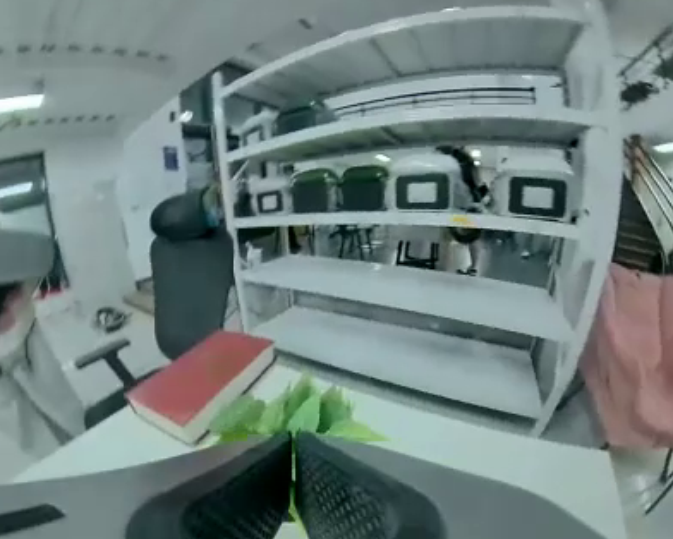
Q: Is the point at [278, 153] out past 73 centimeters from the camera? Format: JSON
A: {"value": true}
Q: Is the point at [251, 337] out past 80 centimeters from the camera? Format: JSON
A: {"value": false}
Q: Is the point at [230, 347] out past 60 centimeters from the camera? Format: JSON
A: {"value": false}
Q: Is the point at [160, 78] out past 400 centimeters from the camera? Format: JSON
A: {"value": false}
